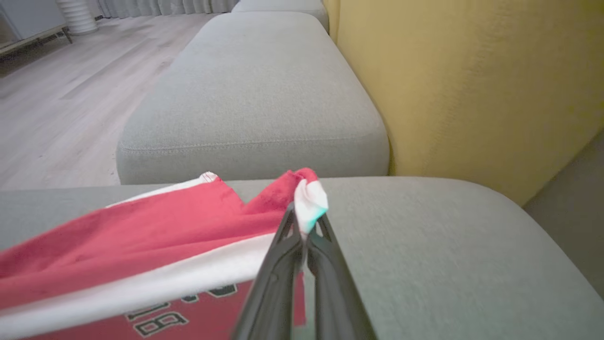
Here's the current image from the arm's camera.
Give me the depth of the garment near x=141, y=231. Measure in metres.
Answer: Roughly 0.237 m
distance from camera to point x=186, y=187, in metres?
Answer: Roughly 0.303 m
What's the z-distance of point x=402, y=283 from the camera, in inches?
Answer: Roughly 8.2 in
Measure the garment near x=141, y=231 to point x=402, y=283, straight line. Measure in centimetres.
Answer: Roughly 26.1 cm
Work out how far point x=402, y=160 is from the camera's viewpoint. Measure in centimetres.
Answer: Roughly 47.2 cm
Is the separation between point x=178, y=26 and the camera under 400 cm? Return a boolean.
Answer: True
